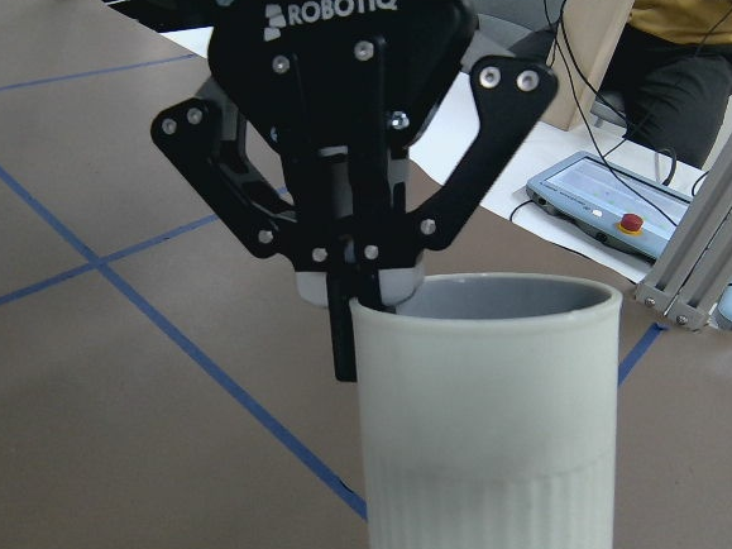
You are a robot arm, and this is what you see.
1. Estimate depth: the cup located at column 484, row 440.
155 millimetres
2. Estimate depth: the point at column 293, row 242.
184 millimetres
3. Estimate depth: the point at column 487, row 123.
158 millimetres
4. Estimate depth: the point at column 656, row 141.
1259 millimetres
